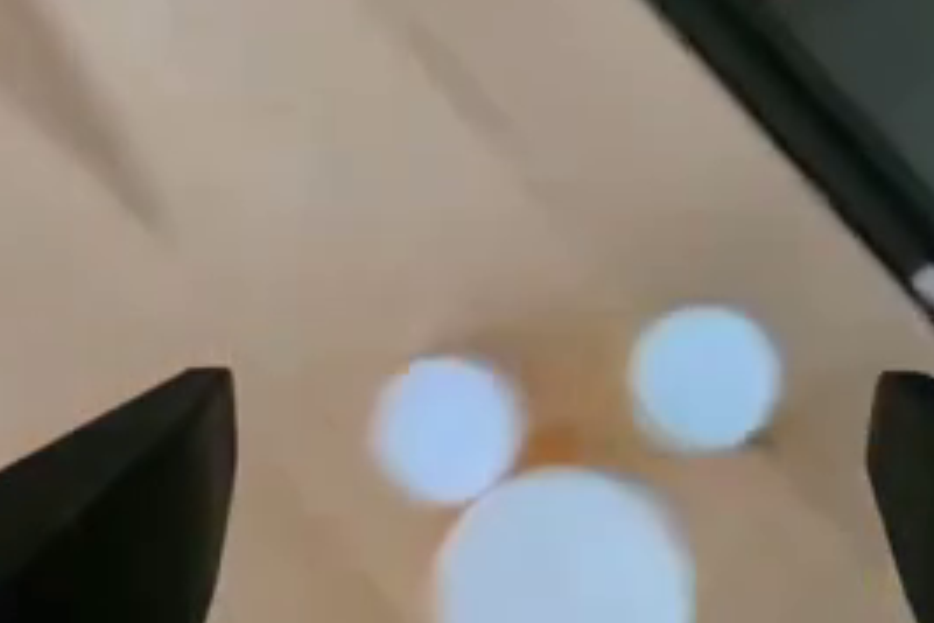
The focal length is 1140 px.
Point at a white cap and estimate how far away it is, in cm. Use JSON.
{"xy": [561, 565], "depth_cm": 20.7}
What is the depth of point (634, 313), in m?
0.274
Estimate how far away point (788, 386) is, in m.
0.276
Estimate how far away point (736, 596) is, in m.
0.273
